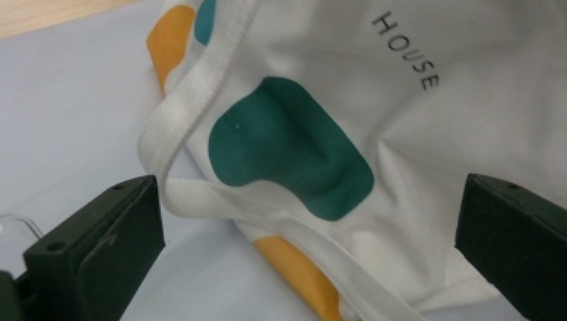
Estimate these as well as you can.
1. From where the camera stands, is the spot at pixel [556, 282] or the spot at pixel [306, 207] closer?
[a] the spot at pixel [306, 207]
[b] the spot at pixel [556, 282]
b
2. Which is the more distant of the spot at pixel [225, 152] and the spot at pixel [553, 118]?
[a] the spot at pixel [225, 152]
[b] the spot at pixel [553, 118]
a
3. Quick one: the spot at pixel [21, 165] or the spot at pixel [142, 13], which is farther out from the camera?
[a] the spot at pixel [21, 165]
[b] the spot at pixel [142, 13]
b
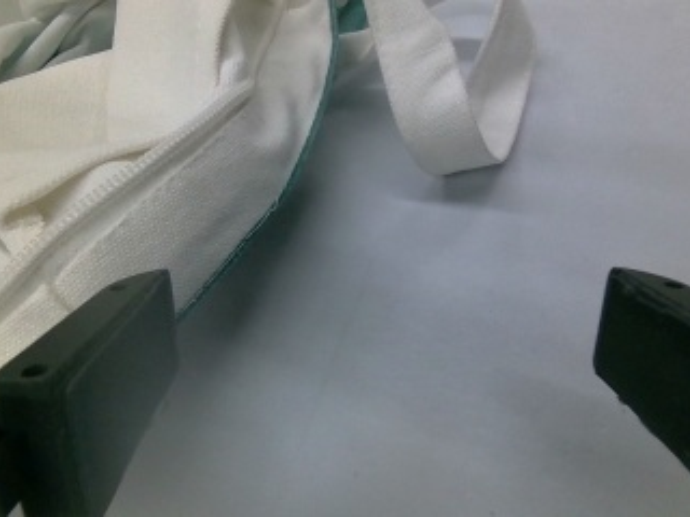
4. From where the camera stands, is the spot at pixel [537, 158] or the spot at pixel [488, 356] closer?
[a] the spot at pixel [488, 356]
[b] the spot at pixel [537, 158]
a
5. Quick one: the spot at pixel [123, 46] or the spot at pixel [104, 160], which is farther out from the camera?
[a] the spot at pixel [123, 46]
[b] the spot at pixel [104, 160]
a
